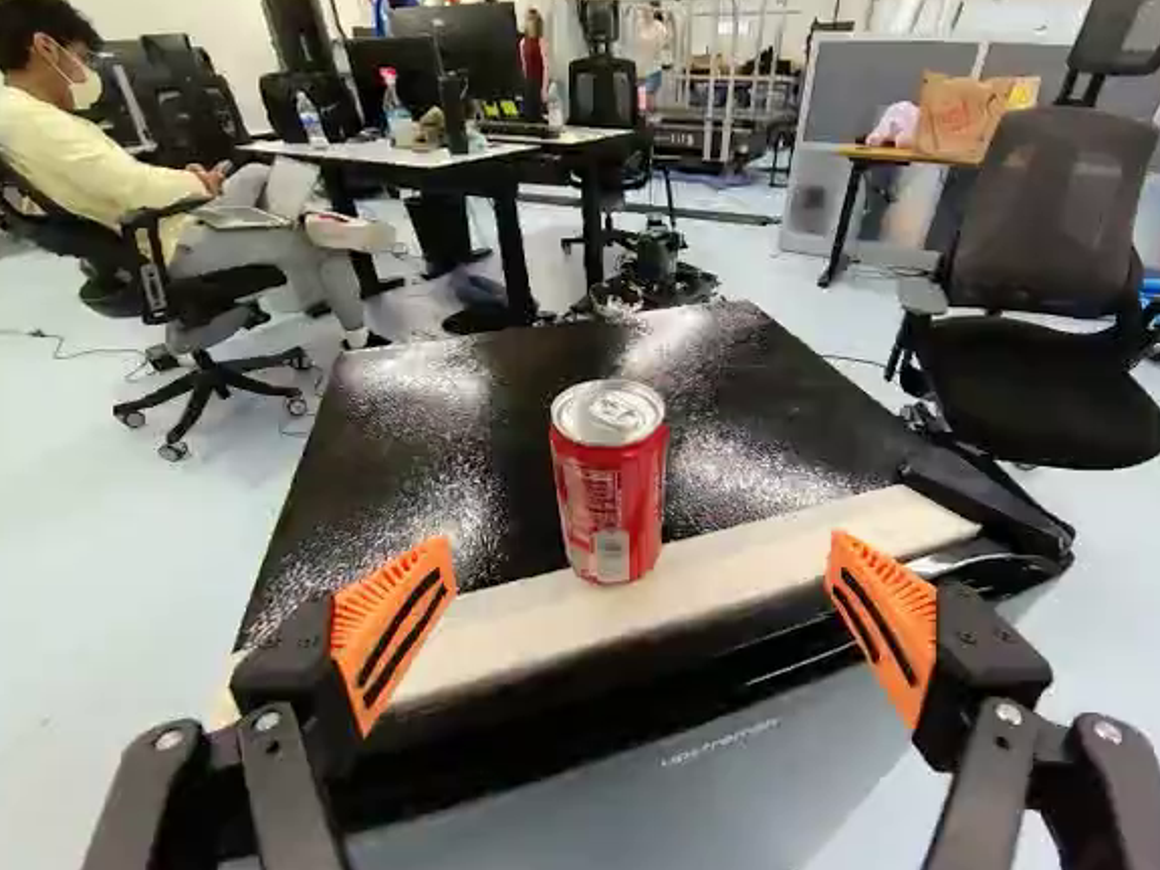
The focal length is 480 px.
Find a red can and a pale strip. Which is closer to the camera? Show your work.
Red can: pixel (612, 493), depth ~ 22.3 cm
Pale strip: pixel (735, 574), depth ~ 27.4 cm
Compare the depths: 22.3 < 27.4
Closer to the camera: red can
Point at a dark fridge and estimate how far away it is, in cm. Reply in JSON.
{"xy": [412, 455], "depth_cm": 35.3}
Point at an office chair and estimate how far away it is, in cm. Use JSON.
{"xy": [1058, 261], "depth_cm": 115.4}
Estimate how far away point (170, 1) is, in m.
3.879
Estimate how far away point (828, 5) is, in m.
5.411
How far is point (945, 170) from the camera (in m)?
2.717
